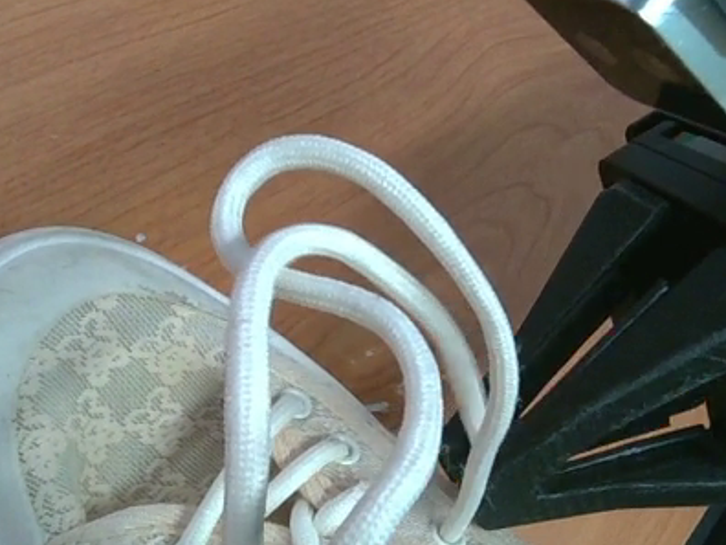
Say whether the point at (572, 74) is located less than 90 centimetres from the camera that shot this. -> yes
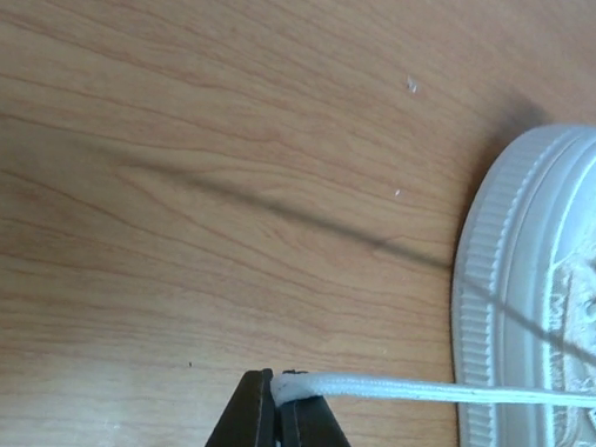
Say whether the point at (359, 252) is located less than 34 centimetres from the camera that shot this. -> yes
